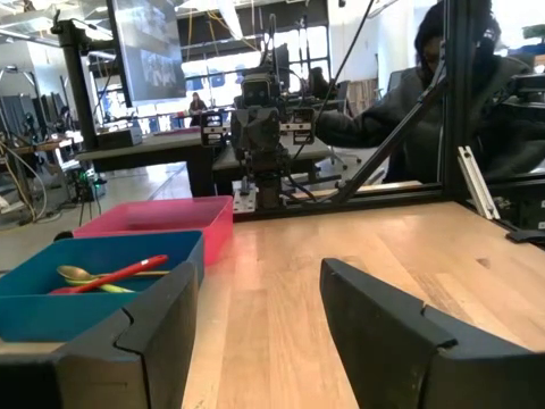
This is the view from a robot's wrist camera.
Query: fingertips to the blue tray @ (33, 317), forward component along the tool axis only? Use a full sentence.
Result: The approach-axis offset between the TCP and the blue tray is 260 millimeters.
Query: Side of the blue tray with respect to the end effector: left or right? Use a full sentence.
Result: To center on the blue tray, the arm must translate left.
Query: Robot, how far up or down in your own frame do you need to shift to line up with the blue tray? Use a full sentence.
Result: The TCP, moving up or down in the tool frame to center on the blue tray, needs to go 210 millimeters down.
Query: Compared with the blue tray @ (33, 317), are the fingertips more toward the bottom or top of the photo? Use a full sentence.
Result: The fingertips are nearer the top of the photo than the blue tray @ (33, 317).
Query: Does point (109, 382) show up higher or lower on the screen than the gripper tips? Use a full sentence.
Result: In the 2D image, point (109, 382) appears lower than the gripper tips.
